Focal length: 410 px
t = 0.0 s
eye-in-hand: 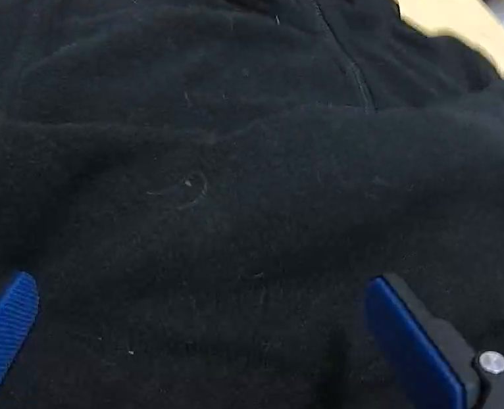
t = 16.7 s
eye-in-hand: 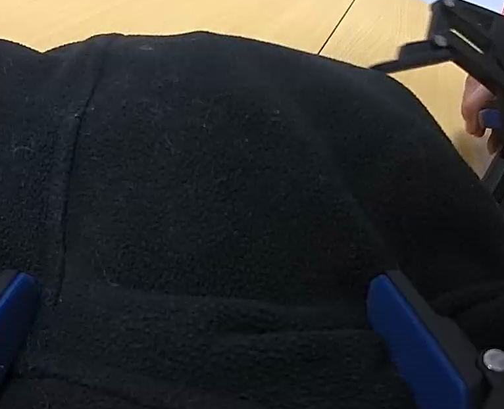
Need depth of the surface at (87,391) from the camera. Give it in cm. 10.4cm
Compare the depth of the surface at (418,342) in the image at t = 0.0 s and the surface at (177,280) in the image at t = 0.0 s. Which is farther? the surface at (177,280) in the image at t = 0.0 s
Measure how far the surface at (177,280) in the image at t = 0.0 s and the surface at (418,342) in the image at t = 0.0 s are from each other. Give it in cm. 8.4cm
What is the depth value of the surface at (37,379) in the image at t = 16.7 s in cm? 10.1cm
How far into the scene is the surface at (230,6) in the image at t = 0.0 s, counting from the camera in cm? 24.8cm
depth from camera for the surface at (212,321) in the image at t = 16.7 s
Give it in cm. 12.8cm
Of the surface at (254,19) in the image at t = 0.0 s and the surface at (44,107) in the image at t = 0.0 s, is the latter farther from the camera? no
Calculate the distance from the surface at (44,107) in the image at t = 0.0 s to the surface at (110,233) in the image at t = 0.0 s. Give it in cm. 6.7cm
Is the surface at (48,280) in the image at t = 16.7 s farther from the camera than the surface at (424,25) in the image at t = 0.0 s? no
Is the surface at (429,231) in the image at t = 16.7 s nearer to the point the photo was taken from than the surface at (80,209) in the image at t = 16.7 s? no
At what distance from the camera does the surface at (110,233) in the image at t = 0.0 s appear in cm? 13.9cm
